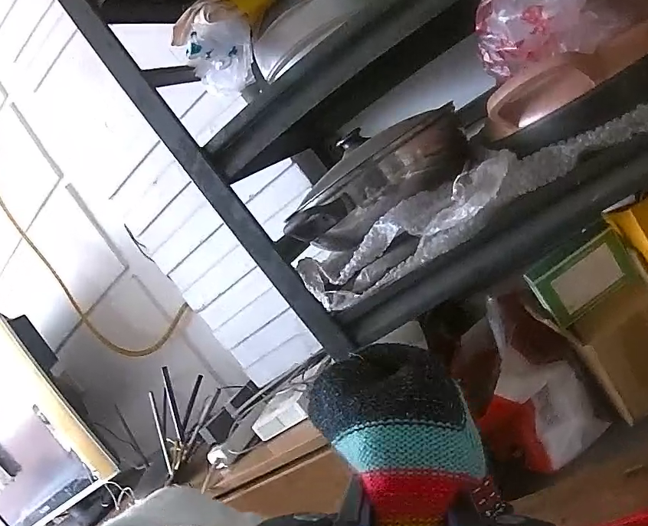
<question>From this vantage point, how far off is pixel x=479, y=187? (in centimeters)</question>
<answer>Close to 55 centimeters.</answer>
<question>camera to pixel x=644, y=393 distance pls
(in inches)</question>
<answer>Maybe 27 inches.</answer>
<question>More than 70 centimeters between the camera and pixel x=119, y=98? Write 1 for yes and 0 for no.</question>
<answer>1</answer>
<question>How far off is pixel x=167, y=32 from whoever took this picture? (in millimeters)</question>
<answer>Close to 958 millimeters.</answer>
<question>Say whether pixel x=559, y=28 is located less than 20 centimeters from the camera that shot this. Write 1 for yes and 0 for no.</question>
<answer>0</answer>
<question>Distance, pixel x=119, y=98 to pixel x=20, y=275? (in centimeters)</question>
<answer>About 61 centimeters.</answer>
